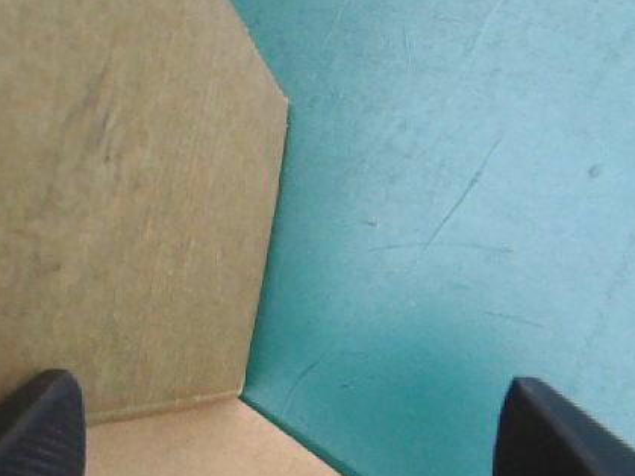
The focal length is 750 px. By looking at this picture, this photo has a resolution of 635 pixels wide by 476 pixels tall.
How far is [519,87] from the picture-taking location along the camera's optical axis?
0.836ft

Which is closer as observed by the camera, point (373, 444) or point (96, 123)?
point (96, 123)

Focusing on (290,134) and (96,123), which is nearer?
(96,123)

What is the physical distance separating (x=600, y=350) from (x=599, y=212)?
0.044m

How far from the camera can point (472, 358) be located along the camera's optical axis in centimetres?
24.6

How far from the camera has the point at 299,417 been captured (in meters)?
0.252

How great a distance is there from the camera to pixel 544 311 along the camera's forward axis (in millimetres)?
245

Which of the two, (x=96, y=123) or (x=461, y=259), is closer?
(x=96, y=123)

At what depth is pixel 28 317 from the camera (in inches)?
4.58

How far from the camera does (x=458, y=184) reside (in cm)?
25.4

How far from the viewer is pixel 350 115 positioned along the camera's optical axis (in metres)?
0.261

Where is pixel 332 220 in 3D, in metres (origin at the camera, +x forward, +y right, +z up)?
(0.258, 0.005, 0.006)

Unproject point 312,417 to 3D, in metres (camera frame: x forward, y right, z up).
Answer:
(0.251, -0.002, -0.060)

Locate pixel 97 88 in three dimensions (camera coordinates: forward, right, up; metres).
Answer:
(0.128, -0.038, 0.026)

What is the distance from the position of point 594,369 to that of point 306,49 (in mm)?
143

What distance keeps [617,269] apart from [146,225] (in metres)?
0.159

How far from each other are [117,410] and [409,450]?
121 mm

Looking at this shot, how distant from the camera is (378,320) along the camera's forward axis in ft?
0.826

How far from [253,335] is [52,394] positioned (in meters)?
0.152

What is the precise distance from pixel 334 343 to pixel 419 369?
1.14 inches

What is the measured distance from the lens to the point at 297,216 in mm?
260
